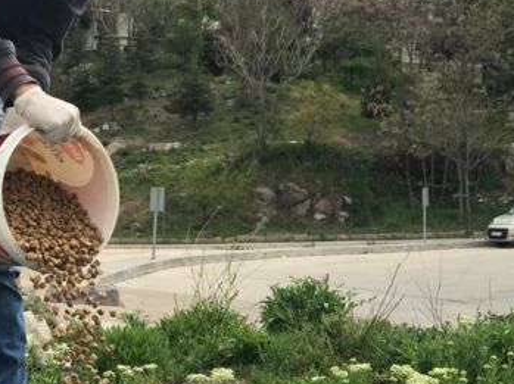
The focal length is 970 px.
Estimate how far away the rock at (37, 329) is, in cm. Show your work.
Edge pixels: (28, 310), (28, 347)
Physical size ≈ 18.5 cm
Size in pixels = 347 - 310 = 37 px
Depth = focal length · physical size / size in pixels = 970 · 18.5 / 37 = 485.0 cm
